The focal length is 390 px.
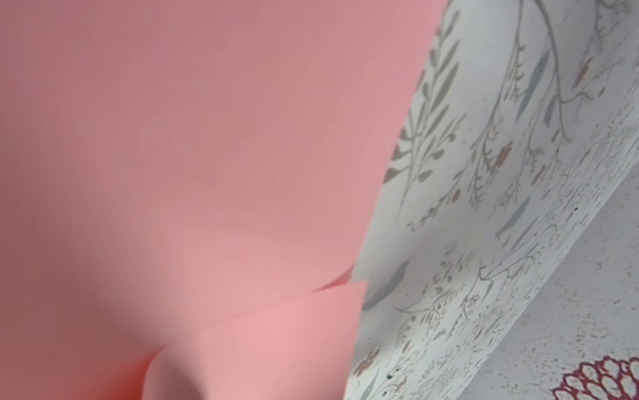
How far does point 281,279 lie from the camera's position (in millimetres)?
91

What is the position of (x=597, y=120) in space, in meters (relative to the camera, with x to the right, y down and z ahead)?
(0.147, -0.041, 0.286)

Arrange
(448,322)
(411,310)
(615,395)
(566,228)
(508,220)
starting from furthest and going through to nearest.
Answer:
(615,395) → (566,228) → (448,322) → (508,220) → (411,310)

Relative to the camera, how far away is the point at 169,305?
65 mm

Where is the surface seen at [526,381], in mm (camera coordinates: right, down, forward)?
(294, 258, 707)

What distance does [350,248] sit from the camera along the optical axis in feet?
0.368

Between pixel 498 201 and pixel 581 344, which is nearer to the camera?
pixel 498 201

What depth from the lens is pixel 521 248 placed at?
0.337 meters

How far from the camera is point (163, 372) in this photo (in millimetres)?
72

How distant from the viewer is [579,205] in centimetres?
45.2

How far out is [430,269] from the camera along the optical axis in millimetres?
186

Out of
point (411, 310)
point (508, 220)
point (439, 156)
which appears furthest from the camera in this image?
point (508, 220)

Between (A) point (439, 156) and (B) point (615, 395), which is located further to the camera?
(B) point (615, 395)

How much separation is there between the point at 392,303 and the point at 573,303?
2.038 feet

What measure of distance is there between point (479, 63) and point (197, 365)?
0.100 metres

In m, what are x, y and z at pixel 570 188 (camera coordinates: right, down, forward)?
(0.169, -0.006, 0.353)

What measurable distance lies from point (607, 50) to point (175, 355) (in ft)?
0.716

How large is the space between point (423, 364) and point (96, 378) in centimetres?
27.6

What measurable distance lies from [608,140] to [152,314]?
37.1 cm

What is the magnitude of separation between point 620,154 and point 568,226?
0.241ft

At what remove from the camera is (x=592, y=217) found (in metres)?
0.630

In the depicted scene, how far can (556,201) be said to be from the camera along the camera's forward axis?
334 mm

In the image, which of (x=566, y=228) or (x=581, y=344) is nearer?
(x=566, y=228)
